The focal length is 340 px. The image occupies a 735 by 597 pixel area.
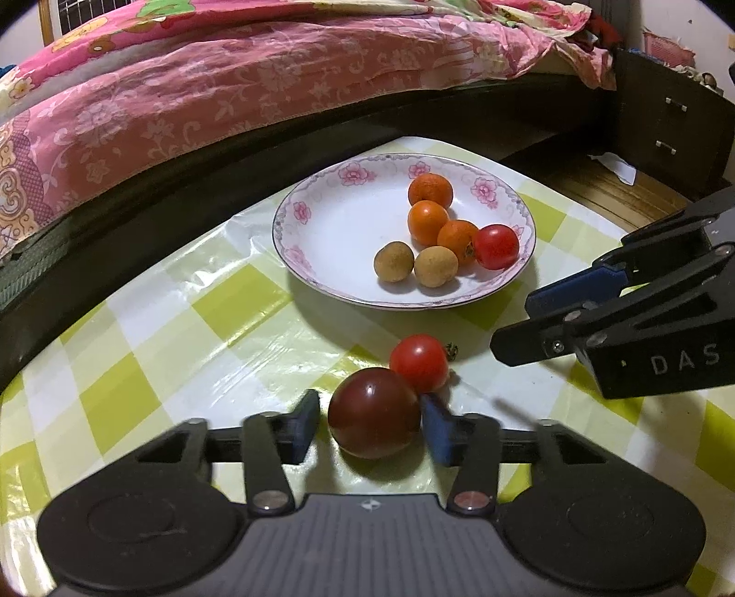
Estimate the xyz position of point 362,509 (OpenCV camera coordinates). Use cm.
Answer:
(-0.1, 3.7, 5.8)

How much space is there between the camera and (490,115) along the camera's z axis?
1.524 feet

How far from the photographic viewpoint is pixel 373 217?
0.26 metres

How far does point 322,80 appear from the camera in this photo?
27.4 cm

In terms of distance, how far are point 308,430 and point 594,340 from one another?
98 mm

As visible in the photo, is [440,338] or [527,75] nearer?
[440,338]

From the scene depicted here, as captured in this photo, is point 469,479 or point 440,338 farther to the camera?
point 440,338

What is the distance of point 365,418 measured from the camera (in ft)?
0.42

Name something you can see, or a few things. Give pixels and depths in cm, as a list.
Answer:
- dark tomato [375,412]: 12.8 cm

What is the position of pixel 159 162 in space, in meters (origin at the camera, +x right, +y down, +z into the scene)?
(-0.169, -0.125, 0.215)

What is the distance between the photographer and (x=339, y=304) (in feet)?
0.71

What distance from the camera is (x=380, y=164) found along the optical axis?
281mm

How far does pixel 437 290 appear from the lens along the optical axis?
0.684 feet

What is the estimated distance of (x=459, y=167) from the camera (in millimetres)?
266

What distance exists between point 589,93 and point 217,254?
45.50 inches

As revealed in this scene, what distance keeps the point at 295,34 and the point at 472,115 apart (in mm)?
299

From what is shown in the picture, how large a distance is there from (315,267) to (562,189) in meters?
0.91

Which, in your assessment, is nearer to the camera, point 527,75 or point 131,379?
point 131,379
